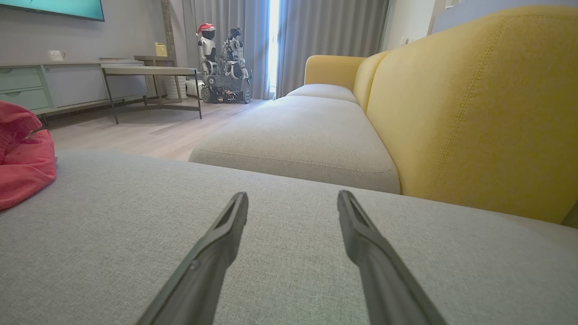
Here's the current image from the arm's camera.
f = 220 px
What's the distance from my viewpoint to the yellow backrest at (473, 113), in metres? Around 0.383 m.
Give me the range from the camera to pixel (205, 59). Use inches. Its depth is about 129.2 in.
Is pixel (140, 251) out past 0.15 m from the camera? yes
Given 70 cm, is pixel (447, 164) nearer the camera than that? yes
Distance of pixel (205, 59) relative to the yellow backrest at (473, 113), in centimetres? Just about 370.2 cm.
